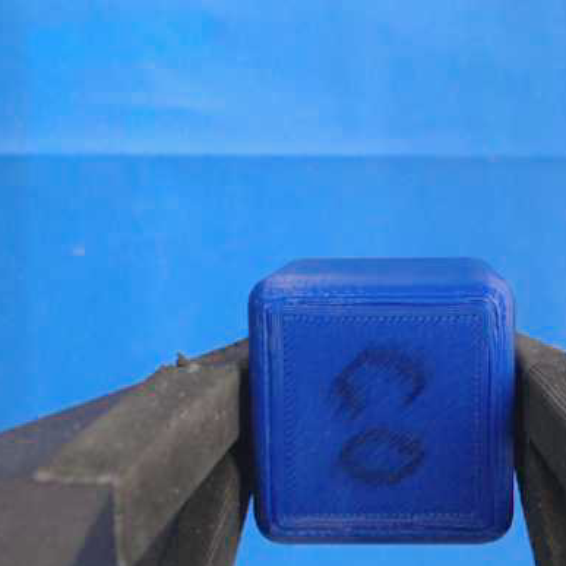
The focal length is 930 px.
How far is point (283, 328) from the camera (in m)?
0.134
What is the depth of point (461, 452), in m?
0.135
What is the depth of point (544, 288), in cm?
37.6
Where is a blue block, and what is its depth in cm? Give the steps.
Position in the image: (380, 356)
Edges: (252, 400), (512, 400)
Apparent span = 512 - 252 = 260 px
True span ~ 3.8 cm
Distance = focal length * true span / apparent span = 930 * 3.8 / 260 = 13.6 cm
